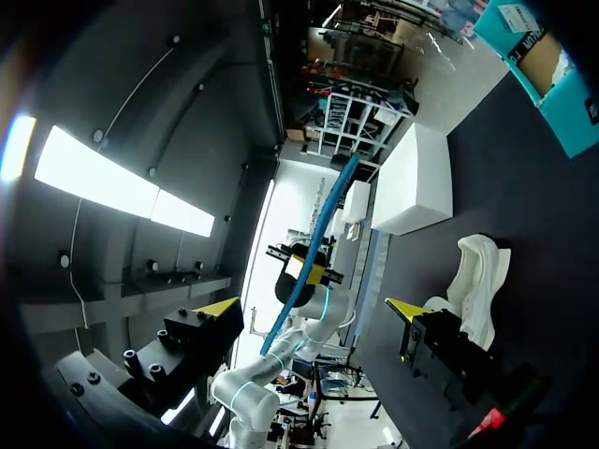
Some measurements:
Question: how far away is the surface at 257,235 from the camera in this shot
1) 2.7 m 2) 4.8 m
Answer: 2)

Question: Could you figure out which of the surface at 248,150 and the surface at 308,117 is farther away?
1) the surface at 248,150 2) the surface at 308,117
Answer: 1)

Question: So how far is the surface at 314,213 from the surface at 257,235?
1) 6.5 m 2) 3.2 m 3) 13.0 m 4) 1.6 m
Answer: 4)

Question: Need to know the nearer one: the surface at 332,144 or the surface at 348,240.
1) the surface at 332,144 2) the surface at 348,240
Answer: 2)

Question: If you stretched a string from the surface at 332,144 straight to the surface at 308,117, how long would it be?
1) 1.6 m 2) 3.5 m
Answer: 1)

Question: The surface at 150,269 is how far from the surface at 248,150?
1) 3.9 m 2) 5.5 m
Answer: 1)

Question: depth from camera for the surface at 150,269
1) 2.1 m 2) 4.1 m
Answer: 1)

